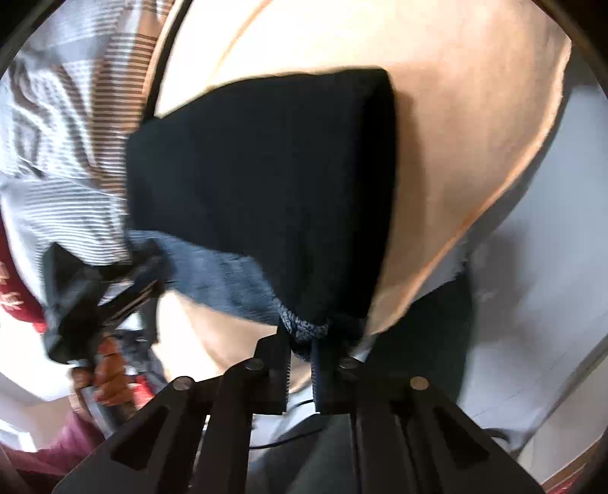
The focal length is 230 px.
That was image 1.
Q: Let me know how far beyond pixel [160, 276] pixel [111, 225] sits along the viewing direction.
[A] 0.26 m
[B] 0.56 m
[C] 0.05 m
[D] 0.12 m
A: A
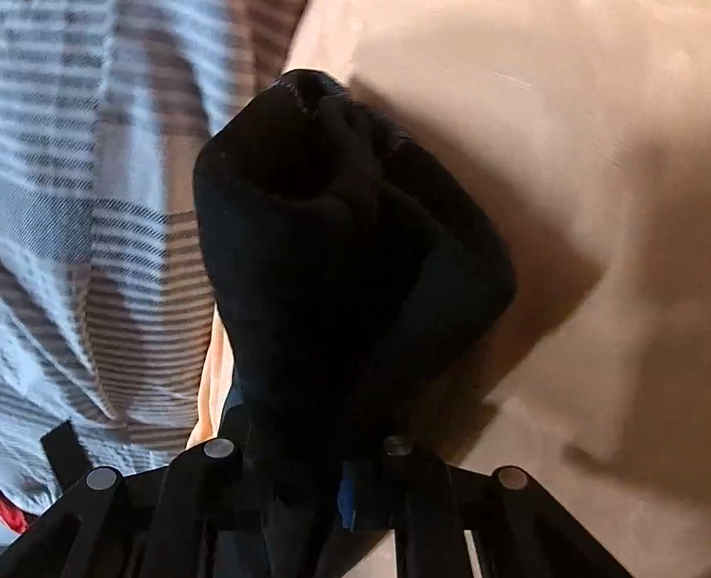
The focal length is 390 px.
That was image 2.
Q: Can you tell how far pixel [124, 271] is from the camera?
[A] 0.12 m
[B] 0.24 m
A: B
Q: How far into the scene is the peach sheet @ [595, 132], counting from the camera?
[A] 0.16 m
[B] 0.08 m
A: B
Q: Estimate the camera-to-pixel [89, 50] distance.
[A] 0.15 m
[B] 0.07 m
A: A
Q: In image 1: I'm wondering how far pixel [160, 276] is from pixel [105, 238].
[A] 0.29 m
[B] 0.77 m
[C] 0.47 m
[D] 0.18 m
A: C
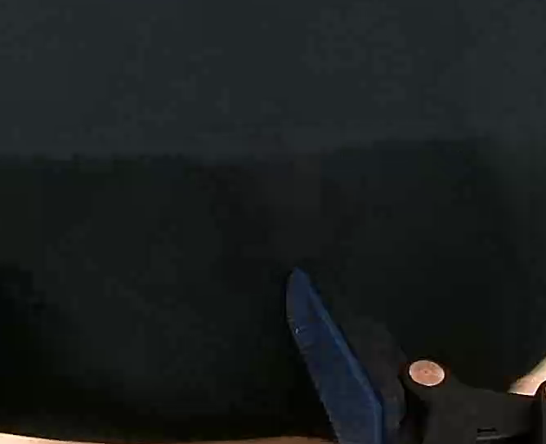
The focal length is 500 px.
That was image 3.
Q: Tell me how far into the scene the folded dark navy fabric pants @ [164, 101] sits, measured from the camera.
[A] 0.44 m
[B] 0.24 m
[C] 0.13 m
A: C
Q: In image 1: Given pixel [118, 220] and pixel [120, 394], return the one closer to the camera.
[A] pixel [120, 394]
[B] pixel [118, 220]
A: A
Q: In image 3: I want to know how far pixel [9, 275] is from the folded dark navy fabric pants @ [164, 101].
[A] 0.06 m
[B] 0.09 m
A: A
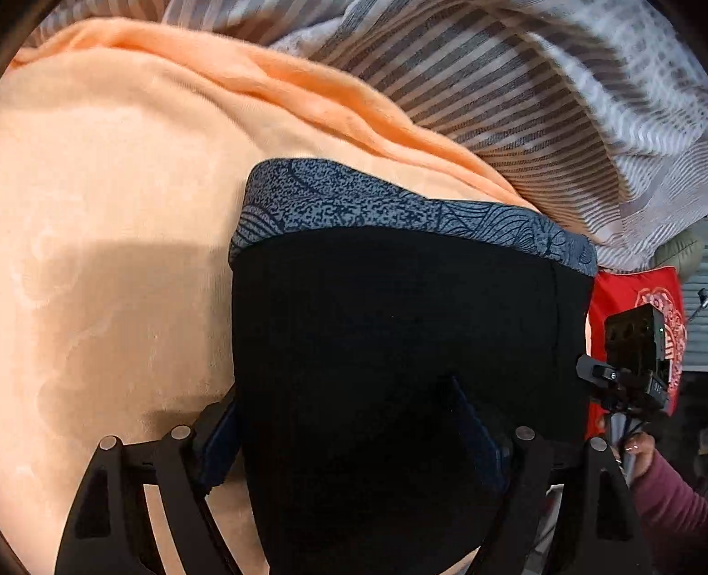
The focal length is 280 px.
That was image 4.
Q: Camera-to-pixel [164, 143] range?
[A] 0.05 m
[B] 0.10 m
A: B
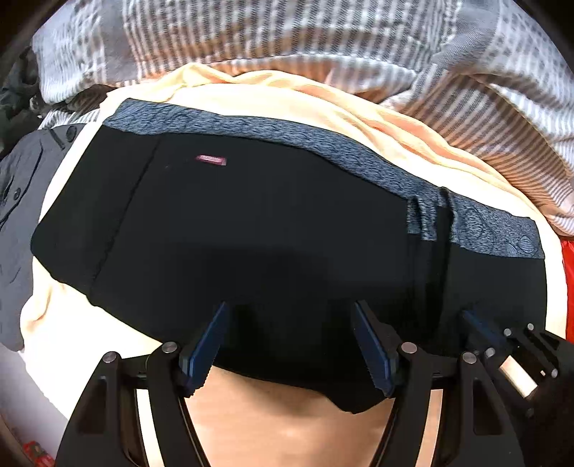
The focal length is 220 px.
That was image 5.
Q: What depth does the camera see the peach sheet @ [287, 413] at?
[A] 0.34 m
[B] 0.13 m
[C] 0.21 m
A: B
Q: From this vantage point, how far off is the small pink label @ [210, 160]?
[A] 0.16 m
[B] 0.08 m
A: A
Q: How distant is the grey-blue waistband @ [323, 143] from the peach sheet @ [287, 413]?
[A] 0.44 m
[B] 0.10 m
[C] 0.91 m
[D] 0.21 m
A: D
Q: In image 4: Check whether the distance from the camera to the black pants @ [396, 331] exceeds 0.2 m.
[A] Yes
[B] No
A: B
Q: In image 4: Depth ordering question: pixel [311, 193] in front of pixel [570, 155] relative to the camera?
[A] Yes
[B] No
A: A
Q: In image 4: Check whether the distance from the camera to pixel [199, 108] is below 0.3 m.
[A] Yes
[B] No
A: A
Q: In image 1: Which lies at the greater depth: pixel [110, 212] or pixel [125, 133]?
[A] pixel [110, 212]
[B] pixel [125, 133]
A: A
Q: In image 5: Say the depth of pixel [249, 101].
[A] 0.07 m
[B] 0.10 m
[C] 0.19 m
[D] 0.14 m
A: C
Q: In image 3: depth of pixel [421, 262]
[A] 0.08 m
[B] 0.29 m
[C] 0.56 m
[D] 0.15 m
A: D
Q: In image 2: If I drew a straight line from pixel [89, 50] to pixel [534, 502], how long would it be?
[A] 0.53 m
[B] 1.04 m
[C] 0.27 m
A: C
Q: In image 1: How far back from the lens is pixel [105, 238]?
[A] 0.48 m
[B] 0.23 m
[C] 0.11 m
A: A
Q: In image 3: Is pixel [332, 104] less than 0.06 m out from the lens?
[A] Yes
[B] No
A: B
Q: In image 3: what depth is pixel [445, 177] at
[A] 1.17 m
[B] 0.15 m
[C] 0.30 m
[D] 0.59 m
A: B
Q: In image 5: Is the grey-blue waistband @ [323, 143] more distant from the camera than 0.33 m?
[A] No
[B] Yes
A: A
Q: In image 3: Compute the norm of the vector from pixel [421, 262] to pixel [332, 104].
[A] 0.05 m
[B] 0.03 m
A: A
